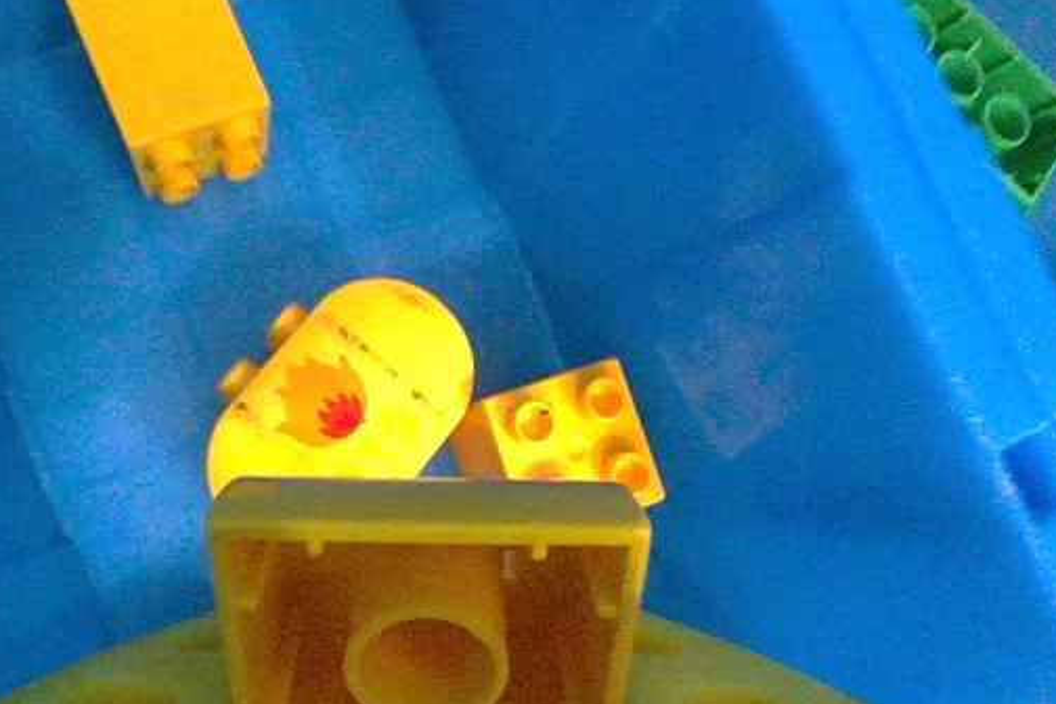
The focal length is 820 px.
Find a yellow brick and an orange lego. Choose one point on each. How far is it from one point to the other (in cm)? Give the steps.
Yellow brick: at (160, 36), depth ~ 17.3 cm
Orange lego: at (361, 392), depth ~ 16.8 cm
Offset in the image plane ~ 8.7 cm
Depth offset = 17.3 - 16.8 = 0.5 cm
Distance = sqrt(offset in the image plane**2 + depth offset**2) = sqrt(8.7**2 + 0.5**2) = 8.7 cm
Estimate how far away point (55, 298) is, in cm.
18.9
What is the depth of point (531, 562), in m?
0.07
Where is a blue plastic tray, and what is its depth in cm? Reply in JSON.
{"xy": [608, 95], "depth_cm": 15.1}
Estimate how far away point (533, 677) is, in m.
0.07
